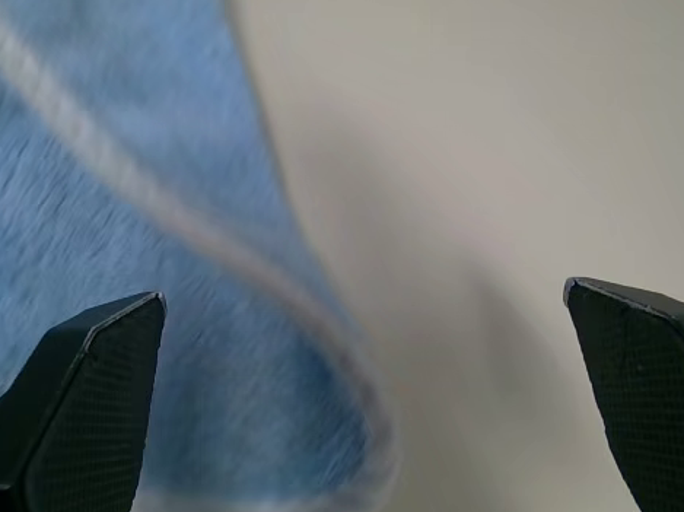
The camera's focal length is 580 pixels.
Query: I'd like the distance from the camera to the spot at pixel (137, 285).
Result: About 0.119 m.
Query: What depth does the camera see the spot at pixel (352, 193) at?
Result: About 0.157 m.
Query: I'm trying to tell which is farther from the camera, the spot at pixel (215, 396) or the spot at pixel (289, 80).
Result: The spot at pixel (289, 80).
Query: How far is the spot at pixel (675, 394) from me, looking through this camera?
Result: About 0.074 m.
Query: how far apart the spot at pixel (137, 285) and the spot at pixel (244, 422)
Result: About 0.036 m.
Query: Say the depth of the spot at pixel (244, 422).
Result: About 0.115 m.
Query: Let me check the distance from the spot at pixel (352, 193) to the spot at pixel (289, 80).
Result: About 0.041 m.
